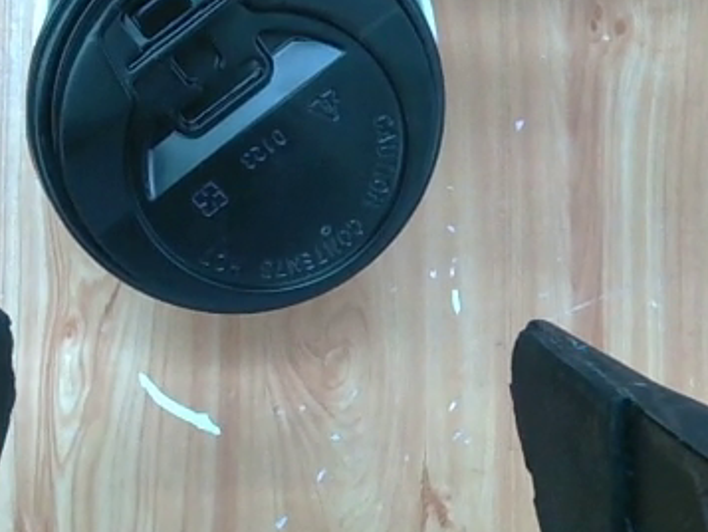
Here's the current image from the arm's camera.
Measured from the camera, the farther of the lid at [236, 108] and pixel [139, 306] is pixel [139, 306].
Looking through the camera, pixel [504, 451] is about 32 cm away.
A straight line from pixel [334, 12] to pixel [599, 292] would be 20 cm long.
